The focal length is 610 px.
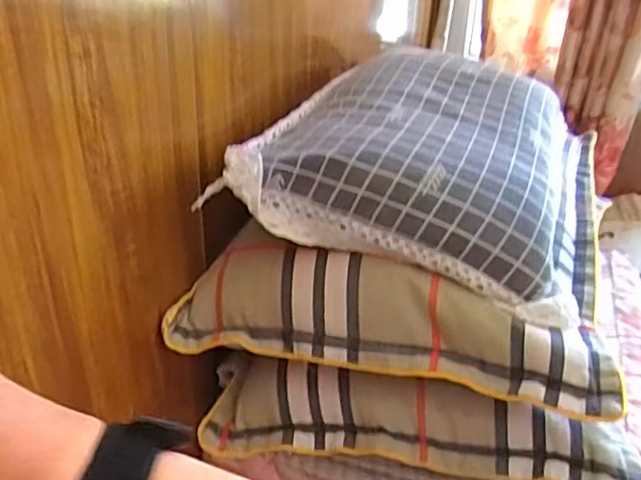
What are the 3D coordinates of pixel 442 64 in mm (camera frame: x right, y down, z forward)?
(136, -197, 672)

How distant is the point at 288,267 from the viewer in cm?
51.4

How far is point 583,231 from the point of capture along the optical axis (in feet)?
1.925

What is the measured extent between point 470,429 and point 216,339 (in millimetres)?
223

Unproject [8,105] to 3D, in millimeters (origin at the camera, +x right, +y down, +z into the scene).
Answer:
(-164, -71, 333)

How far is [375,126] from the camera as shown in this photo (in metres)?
0.532

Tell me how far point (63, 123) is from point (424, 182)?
256mm

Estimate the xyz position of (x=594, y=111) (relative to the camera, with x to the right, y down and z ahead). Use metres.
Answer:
(0.542, -0.254, 1.169)

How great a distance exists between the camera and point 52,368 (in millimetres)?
407

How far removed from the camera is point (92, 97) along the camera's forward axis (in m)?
0.391

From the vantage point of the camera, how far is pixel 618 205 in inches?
52.20

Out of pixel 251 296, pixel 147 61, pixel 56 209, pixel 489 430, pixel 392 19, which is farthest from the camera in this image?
pixel 392 19

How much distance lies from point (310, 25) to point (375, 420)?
3.431ft

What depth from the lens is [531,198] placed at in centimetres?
48.8

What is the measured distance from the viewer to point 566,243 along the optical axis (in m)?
0.563

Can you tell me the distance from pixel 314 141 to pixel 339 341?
0.167 m

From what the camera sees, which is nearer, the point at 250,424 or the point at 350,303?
the point at 350,303

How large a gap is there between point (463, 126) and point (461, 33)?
0.866 meters

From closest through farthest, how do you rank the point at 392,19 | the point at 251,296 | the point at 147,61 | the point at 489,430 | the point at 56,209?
the point at 56,209, the point at 147,61, the point at 489,430, the point at 251,296, the point at 392,19

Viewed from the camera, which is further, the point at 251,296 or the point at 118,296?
the point at 251,296

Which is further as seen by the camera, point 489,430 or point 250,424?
point 250,424

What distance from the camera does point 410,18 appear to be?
1.290 metres

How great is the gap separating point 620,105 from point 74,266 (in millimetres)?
1083
